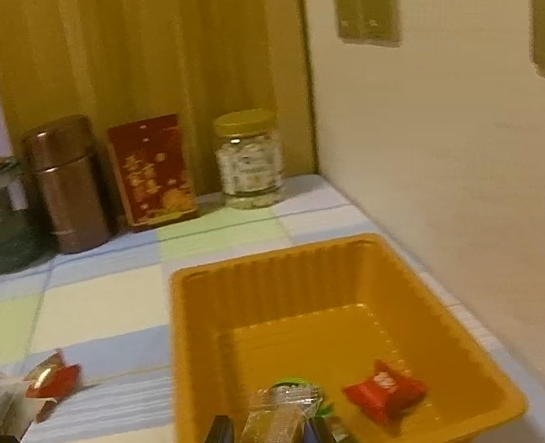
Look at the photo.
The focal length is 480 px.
Q1. Taking depth into account, what's the distance between the point at (286,326) and the point at (483,226)?
A1. roughly 214 mm

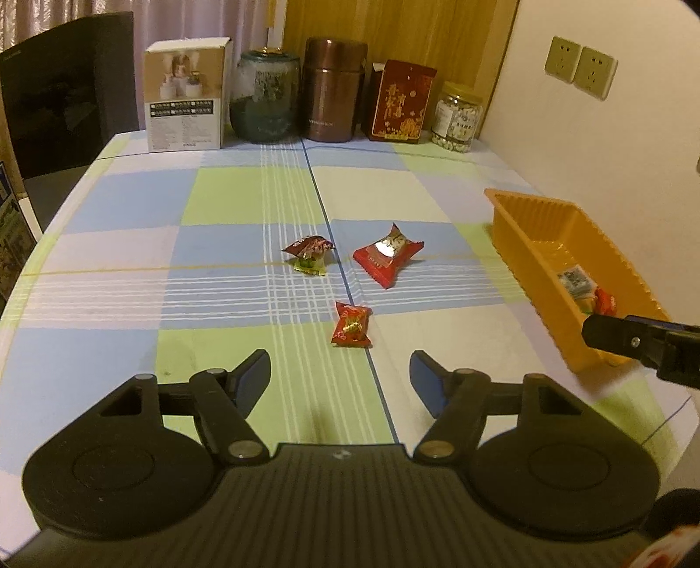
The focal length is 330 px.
Q2. Taking depth into account, what's the distance between the point at (72,322) and the point at (582,93)?
A2. roughly 824 mm

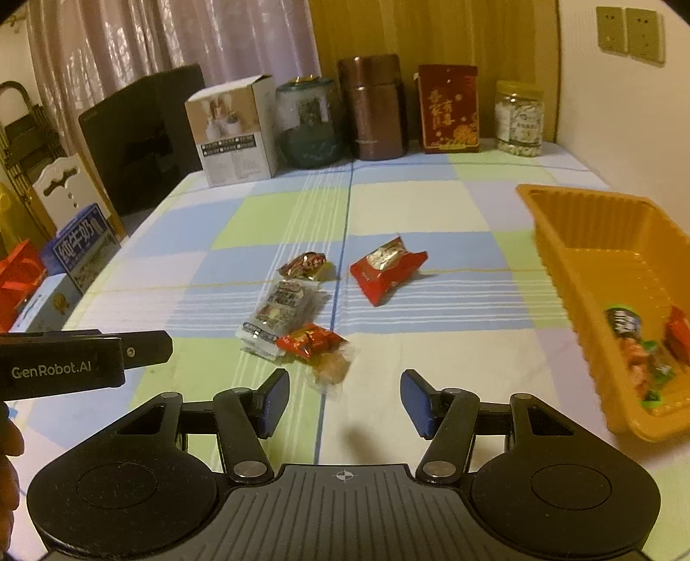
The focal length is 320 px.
Q3. Taking depth into account, what's the distance between the point at (371,64) and the point at (401,213)?
A3. roughly 280 mm

